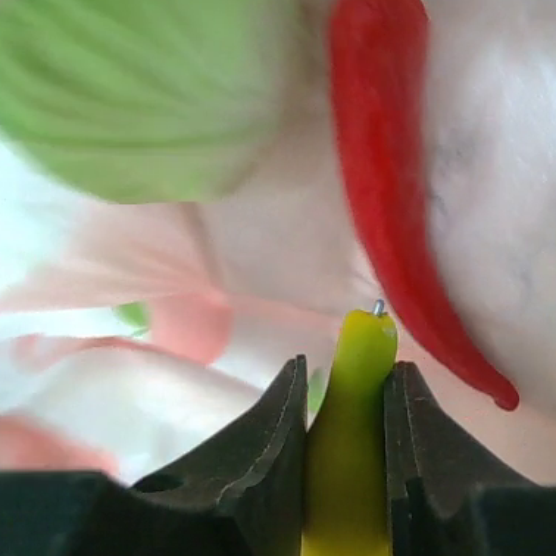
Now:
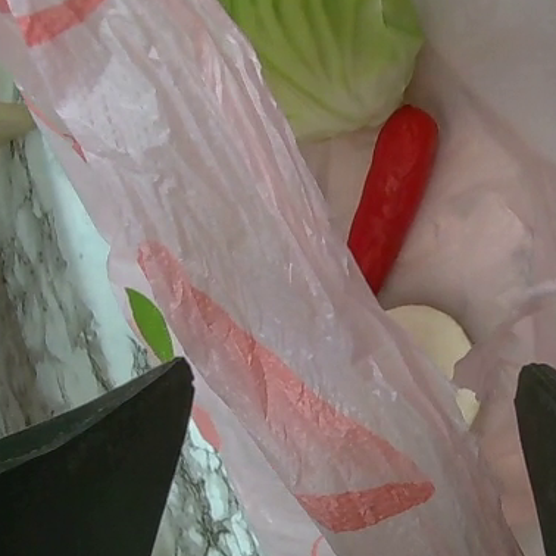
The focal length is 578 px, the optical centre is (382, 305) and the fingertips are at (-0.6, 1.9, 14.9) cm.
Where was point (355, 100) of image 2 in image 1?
[245, 96]
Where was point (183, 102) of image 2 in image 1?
out of view
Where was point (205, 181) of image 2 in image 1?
out of view
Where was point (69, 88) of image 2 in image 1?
out of view
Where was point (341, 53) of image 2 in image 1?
[175, 53]
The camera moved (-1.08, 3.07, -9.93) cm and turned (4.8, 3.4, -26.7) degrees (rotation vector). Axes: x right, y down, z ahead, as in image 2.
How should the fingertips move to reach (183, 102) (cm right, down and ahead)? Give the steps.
Same point in image 1: out of view, so can't triangulate
Estimated depth ≈ 13.9 cm
Right of the camera = (x - centre x) · depth / focal length = (183 - 382) · 13.9 / 578 = -4.8 cm
Down from the camera = (y - centre y) · depth / focal length = (102 - 305) · 13.9 / 578 = -4.9 cm
Offset = (right, down, depth) - fingertips = (-4.8, -4.9, 13.9) - (-0.6, 1.9, 14.9) = (-4.2, -6.8, -1.0) cm
Would the fingertips close on that exact spot? no
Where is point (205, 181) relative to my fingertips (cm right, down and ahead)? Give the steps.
Same point in image 1: out of view, so can't triangulate
Estimated depth ≈ 14.1 cm
Right of the camera = (x - centre x) · depth / focal length = (205 - 382) · 14.1 / 578 = -4.3 cm
Down from the camera = (y - centre y) · depth / focal length = (181 - 305) · 14.1 / 578 = -3.0 cm
Offset = (right, down, depth) - fingertips = (-4.3, -3.0, 14.1) - (-0.6, 1.9, 14.9) = (-3.7, -4.9, -0.8) cm
Would the fingertips close on that exact spot? no
